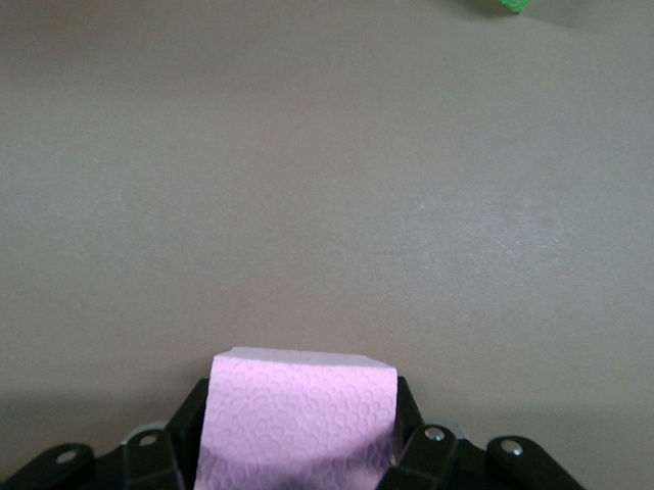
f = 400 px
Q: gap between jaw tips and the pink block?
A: 1.4 inches.
